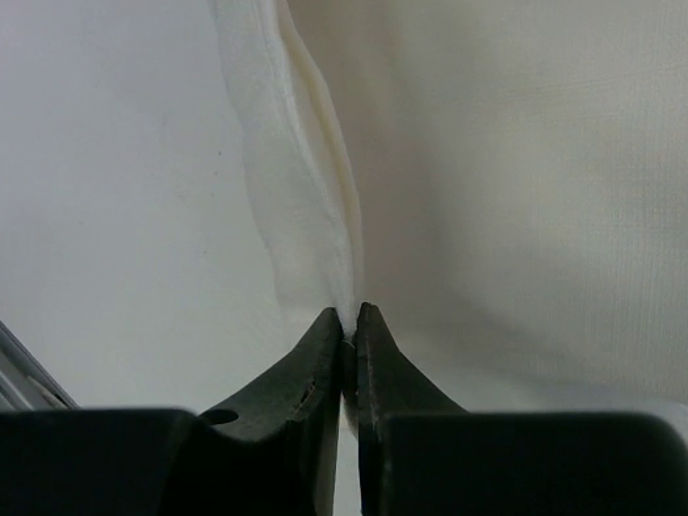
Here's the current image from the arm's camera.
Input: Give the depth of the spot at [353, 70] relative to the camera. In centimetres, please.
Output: 16.2 cm.
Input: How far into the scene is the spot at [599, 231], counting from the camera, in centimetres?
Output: 13.6 cm.
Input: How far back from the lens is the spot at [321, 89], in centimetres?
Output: 16.1 cm.
